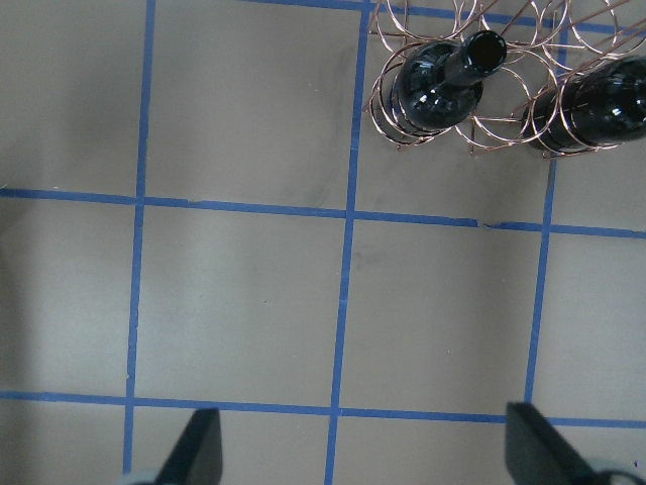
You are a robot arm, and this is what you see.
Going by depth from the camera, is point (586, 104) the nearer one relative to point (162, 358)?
Yes

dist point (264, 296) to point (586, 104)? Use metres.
0.384 metres

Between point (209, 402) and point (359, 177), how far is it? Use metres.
0.323 metres

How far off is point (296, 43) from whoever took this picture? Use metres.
0.534 metres

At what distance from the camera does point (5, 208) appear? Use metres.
0.532 metres

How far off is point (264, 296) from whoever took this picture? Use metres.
0.552 metres

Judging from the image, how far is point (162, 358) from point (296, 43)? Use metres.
0.398 metres

